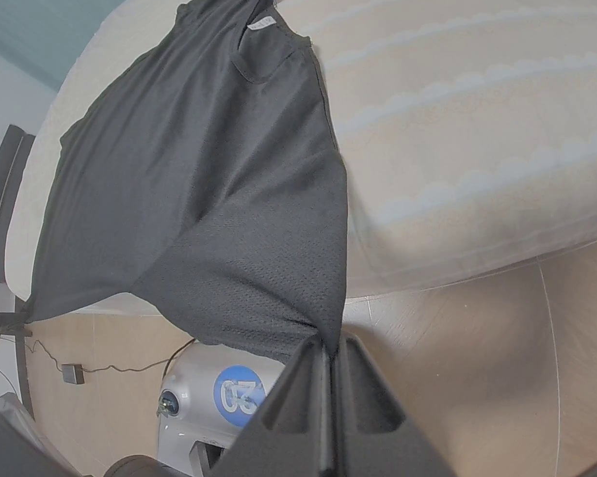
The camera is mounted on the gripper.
Estimate, in the real 3D scene, the distance from the point at (470, 5) to the point at (366, 85).
It comes to 15.9 cm.
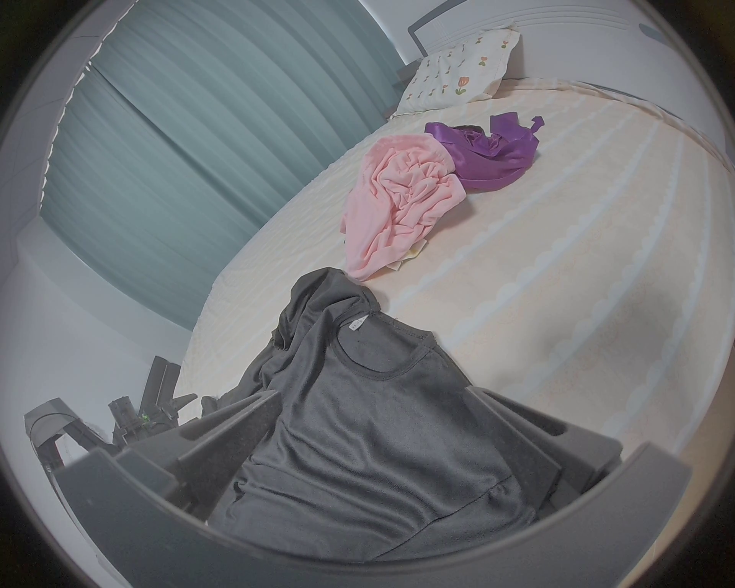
Estimate, in the real 3D scene, the distance from the point at (414, 248) to the point at (283, 289).
It comes to 32.7 cm.
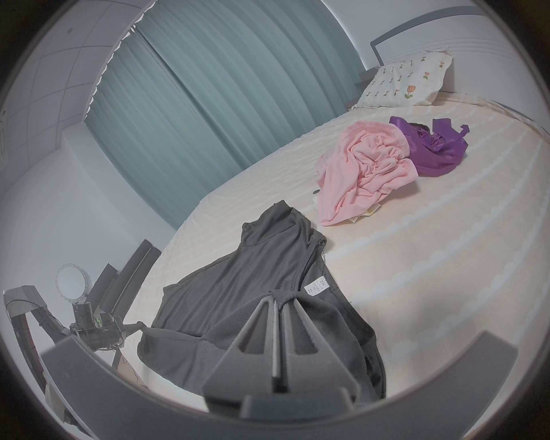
Estimate, in the real 3D scene, the distance from the point at (365, 97) to the point at (246, 197).
It comes to 104.2 cm.
